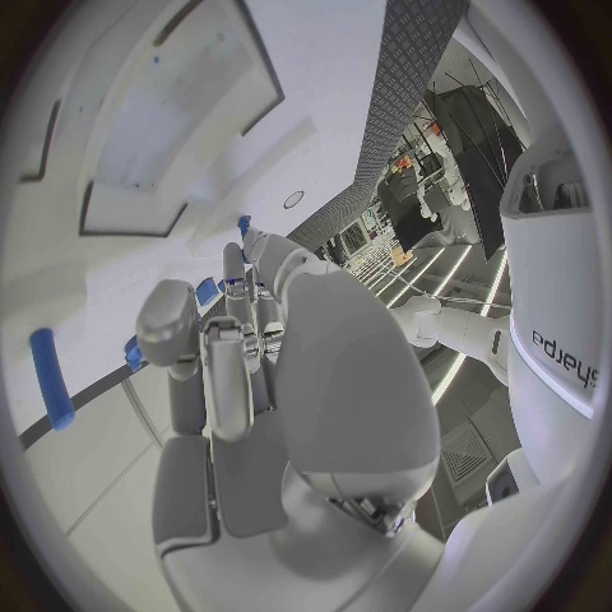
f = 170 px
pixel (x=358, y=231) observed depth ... 88.9 inches
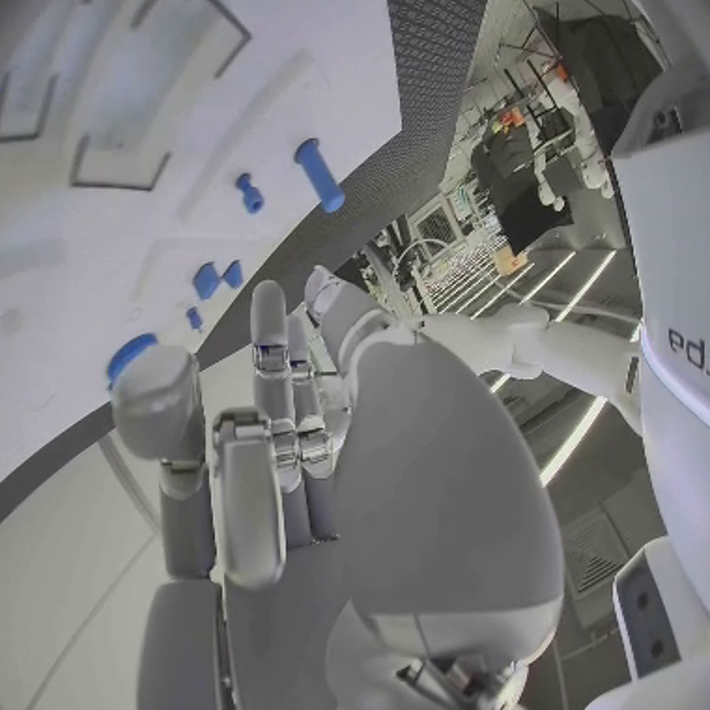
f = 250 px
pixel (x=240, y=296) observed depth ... 13.6 inches
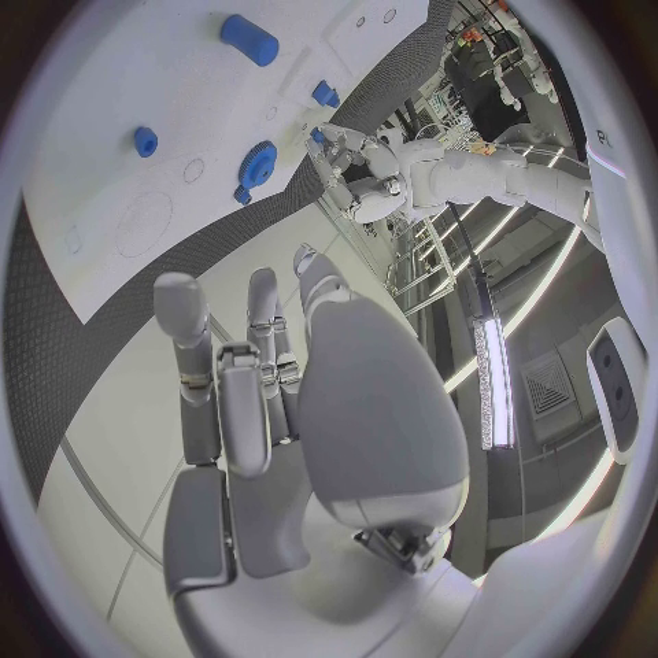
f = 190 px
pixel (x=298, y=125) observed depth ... 7.9 inches
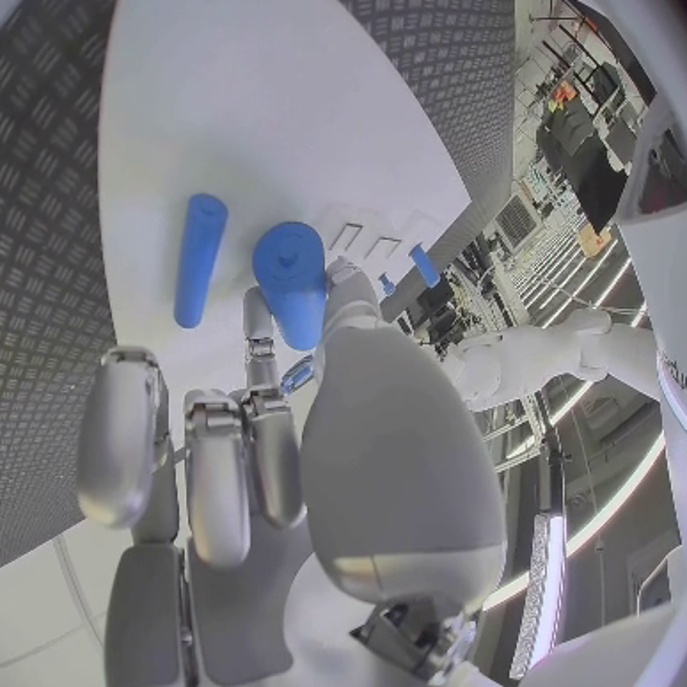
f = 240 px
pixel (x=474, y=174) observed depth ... 9.6 inches
